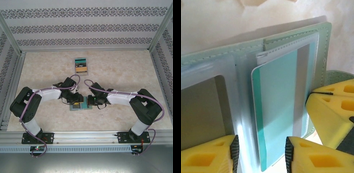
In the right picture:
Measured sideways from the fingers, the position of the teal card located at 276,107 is 0.9 cm right.
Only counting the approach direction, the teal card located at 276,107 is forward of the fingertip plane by 2.2 cm.
